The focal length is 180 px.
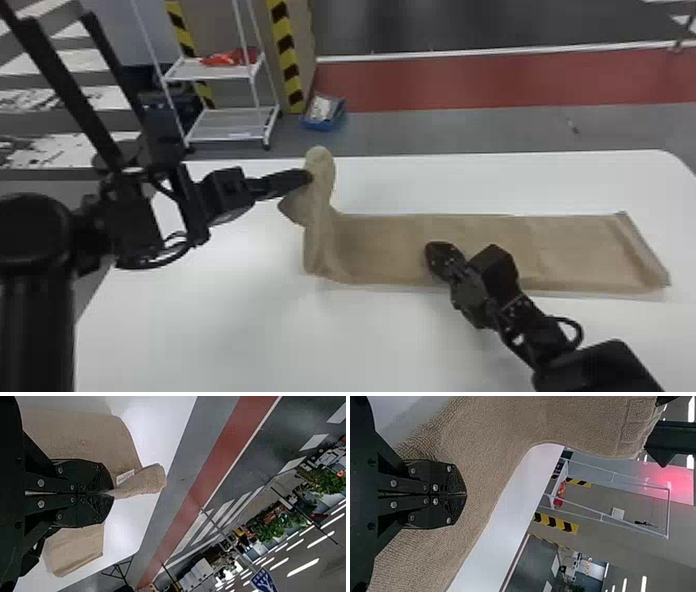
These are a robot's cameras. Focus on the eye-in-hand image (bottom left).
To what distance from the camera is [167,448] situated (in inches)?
19.76

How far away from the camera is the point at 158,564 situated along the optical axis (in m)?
5.279

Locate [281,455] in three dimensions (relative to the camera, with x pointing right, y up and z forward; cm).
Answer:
(286.9, 101.1, 465.8)

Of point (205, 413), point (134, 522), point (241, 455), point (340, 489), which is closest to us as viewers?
point (134, 522)

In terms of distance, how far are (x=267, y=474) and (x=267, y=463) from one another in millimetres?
1038

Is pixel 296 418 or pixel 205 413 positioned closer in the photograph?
pixel 205 413

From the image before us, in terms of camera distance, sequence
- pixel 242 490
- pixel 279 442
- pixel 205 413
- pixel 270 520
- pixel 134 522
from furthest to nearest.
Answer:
pixel 270 520
pixel 242 490
pixel 279 442
pixel 205 413
pixel 134 522

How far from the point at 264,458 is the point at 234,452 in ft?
5.119

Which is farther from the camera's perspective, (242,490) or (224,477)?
(242,490)

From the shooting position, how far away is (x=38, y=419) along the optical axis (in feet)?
0.856

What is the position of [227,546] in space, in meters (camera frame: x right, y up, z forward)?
(2.765, -2.726, 8.998)

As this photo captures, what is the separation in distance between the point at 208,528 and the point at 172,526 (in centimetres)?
246.9

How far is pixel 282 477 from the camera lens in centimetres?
658.4

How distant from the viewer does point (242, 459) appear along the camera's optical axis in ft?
10.778

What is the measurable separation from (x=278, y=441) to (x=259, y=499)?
13.864ft

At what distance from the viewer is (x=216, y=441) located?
92.75 inches

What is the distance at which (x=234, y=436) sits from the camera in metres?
2.538

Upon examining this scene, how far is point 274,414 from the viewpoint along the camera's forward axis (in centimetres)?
274.3

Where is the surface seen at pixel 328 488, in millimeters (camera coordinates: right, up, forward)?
(6298, 185, 7090)

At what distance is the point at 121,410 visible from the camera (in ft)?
1.141

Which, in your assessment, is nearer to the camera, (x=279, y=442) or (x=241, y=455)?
(x=241, y=455)

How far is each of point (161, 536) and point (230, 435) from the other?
2351 millimetres

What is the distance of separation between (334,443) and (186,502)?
984.4 cm
